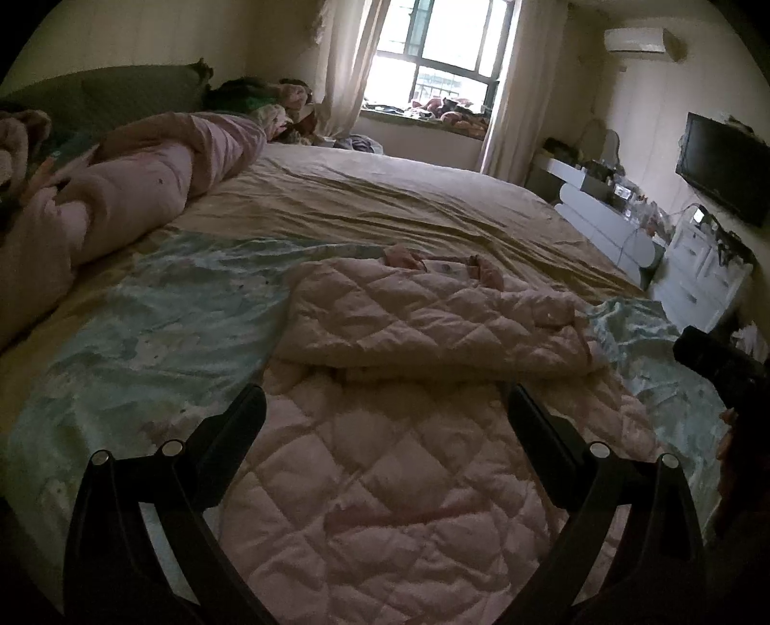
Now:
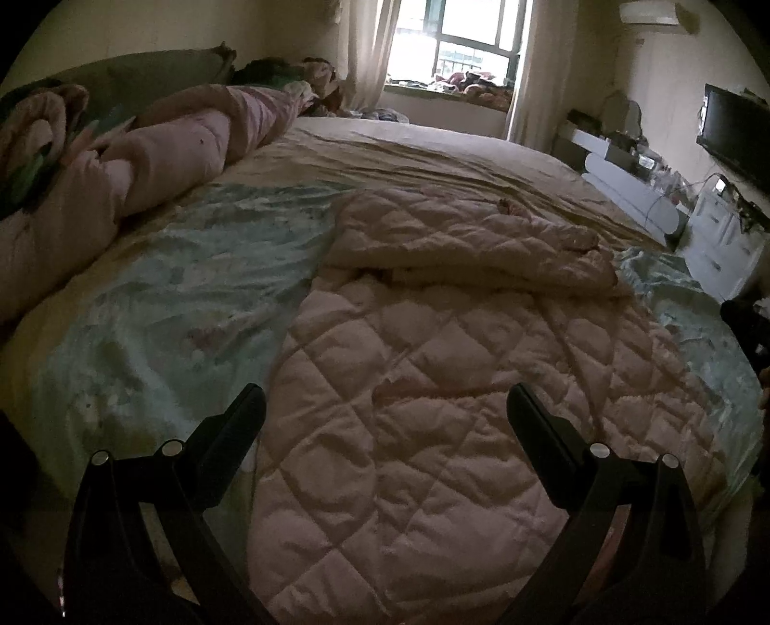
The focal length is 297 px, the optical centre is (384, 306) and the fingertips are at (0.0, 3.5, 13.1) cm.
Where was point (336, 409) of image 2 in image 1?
[289, 538]
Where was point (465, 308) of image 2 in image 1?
[423, 414]
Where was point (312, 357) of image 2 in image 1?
[263, 483]
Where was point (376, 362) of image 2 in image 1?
[326, 488]
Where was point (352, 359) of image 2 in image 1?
[301, 488]
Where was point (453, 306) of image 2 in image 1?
[410, 413]
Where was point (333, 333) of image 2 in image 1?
[283, 454]
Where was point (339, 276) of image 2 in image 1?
[290, 374]
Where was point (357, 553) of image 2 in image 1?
out of view
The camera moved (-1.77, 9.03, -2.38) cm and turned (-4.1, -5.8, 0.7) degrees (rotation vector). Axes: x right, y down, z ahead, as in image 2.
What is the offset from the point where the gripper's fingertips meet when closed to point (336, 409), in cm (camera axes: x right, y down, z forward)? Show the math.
Match in image 1: (289, 538)
Lens distortion: too large to triangulate
Estimated depth ≈ 20.5 cm
Right of the camera ≈ -3.6 cm
Down from the camera ≈ 7.6 cm
From the fingertips = (right, down, depth) - fingertips = (-3.6, 7.6, 20.5) - (0.0, 3.5, 13.1) = (-3.6, 4.1, 7.4) cm
If I closed now, would that point be between the fingertips? no
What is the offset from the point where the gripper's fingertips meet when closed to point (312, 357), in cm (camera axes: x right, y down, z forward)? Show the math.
Match in image 1: (263, 483)
Lens distortion: too large to triangulate
Estimated depth ≈ 24.3 cm
Right of the camera ≈ -6.1 cm
Down from the camera ≈ 4.4 cm
From the fingertips = (right, down, depth) - fingertips = (-6.1, 4.4, 24.3) - (0.0, 3.5, 13.1) = (-6.1, 0.9, 11.2) cm
If I closed now, would that point be between the fingertips? no
